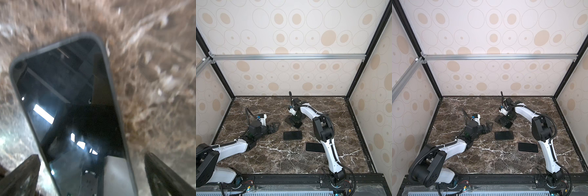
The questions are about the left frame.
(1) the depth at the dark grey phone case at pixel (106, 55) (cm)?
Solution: 8.2 cm
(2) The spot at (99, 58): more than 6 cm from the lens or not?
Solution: yes
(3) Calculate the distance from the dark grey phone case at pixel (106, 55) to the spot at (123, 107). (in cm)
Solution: 4.0 cm
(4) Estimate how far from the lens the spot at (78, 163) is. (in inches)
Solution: 4.2 in
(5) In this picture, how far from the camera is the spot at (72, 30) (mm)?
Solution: 79 mm
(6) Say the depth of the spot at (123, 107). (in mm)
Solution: 90 mm
